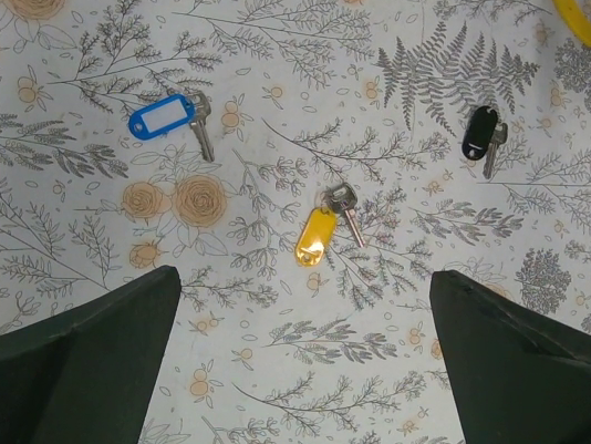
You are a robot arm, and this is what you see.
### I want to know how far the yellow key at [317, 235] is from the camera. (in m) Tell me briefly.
The depth is 0.336 m.

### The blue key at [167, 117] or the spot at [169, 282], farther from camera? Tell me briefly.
That's the blue key at [167, 117].

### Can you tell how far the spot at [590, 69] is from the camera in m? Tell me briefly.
The camera is 0.392 m from the spot at [590, 69].

